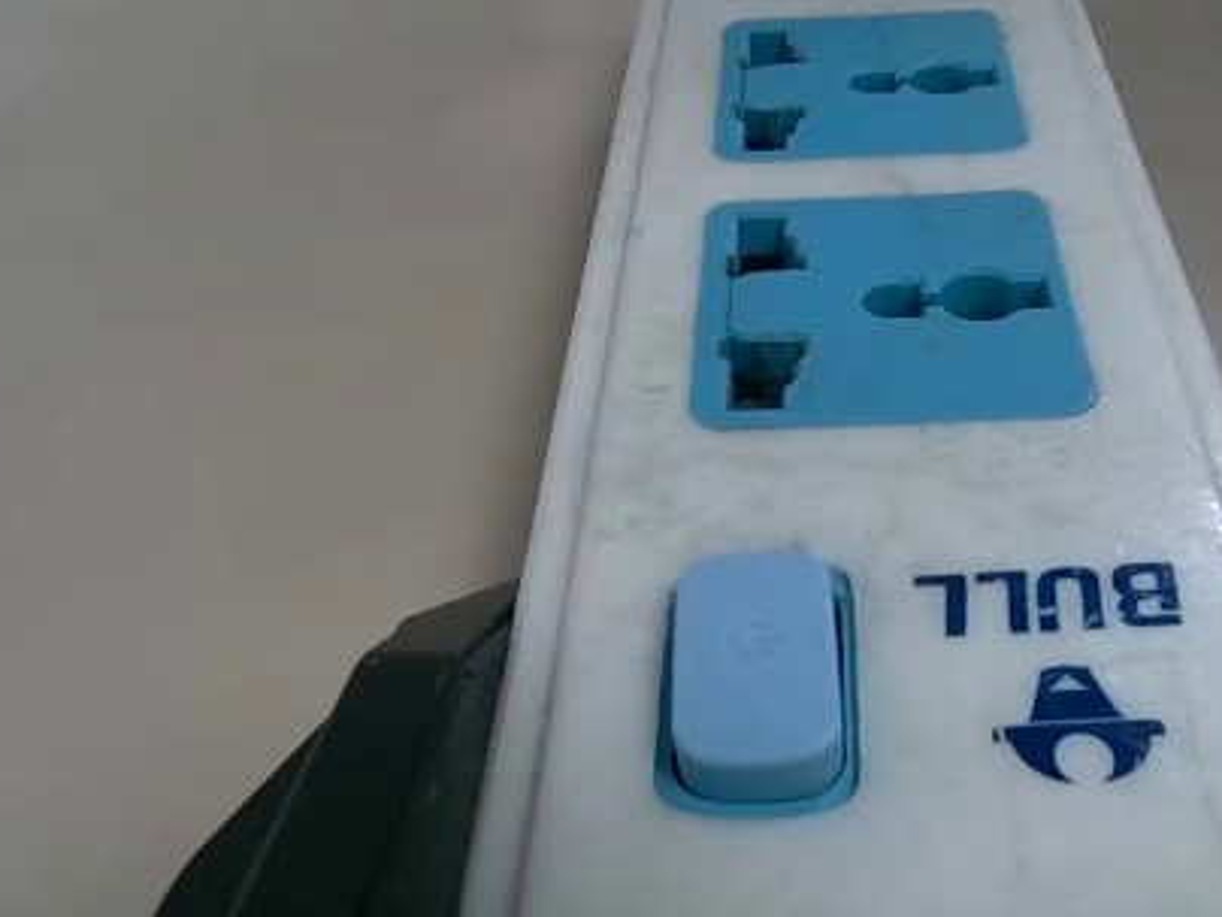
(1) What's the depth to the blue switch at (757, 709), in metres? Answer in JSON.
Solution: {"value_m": 0.072}
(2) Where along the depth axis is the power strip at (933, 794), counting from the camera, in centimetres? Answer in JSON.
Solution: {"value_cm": 7.2}
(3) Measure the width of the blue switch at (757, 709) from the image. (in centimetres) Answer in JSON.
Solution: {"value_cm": 1.1}
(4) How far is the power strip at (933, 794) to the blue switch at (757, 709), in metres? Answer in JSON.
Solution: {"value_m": 0.012}
